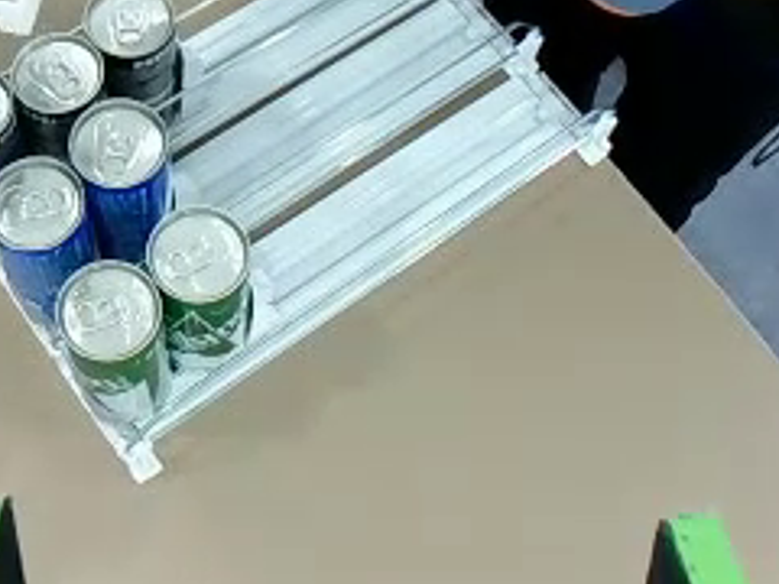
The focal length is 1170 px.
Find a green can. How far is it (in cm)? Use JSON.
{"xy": [196, 248], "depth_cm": 57.7}
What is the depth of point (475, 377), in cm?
70.4
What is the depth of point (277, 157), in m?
0.752
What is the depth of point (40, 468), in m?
0.666
